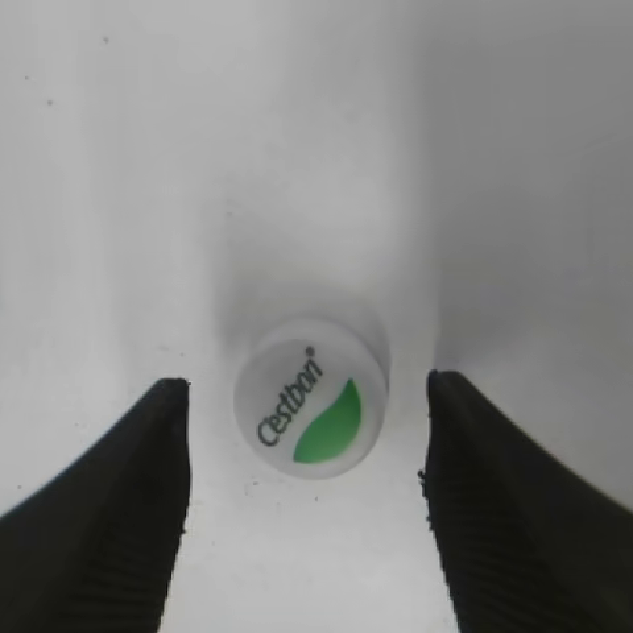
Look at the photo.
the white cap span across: 31 millimetres
